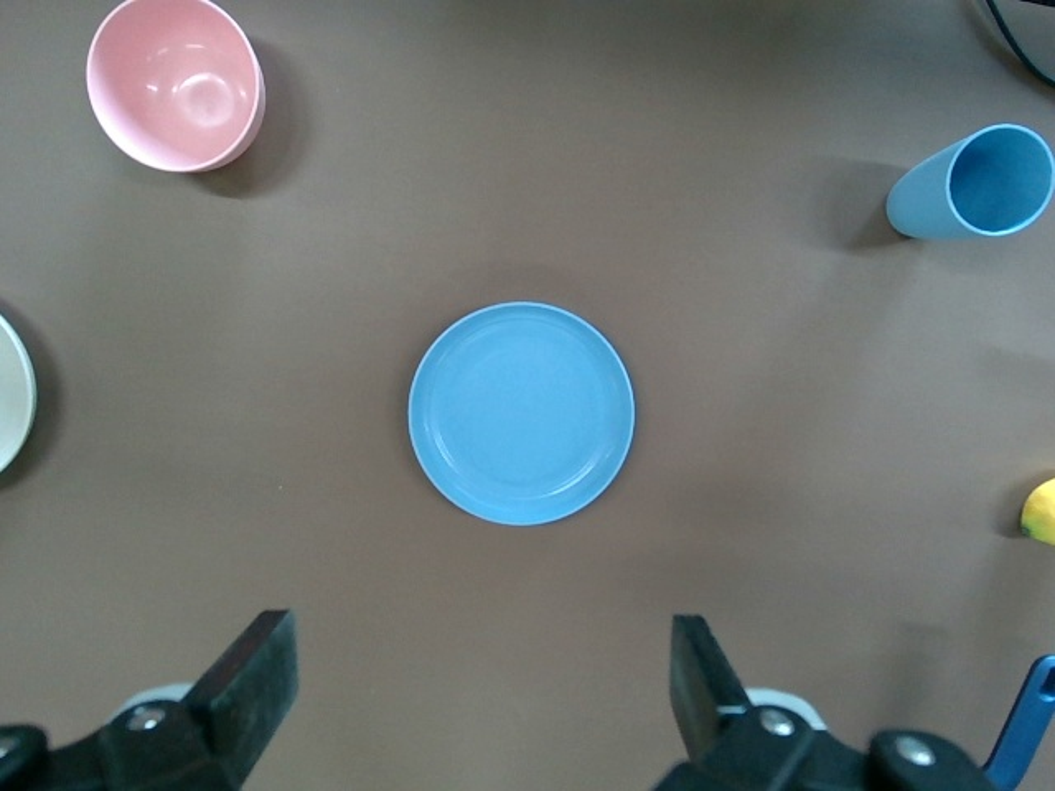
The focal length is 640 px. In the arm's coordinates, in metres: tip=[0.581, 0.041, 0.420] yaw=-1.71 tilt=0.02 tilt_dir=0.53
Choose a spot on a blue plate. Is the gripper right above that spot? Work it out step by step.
Blue plate: at (521, 396)
Going straight down, the gripper lands at: (521, 417)
Offset right in the image ≈ 0.000 m
Offset up in the image ≈ 0.019 m
Image right, in the arm's axes = (cos(yaw), sin(yaw)) = (cos(-1.71), sin(-1.71)) = (-0.139, -0.990)
Image up, in the arm's axes = (-sin(yaw), cos(yaw)) = (0.990, -0.139)
Move = offset right * image right + offset up * image up = 0.000 * (-0.139, -0.990) + 0.019 * (0.990, -0.139) = (0.019, -0.003) m
New position = tip + move = (0.581, 0.041) + (0.019, -0.003) = (0.600, 0.038) m
Length of the move = sqrt(0.019^2 + (-0.003)^2) = 0.019 m
Lined up (within 0.02 m)? 0.019 < 0.02, so yes
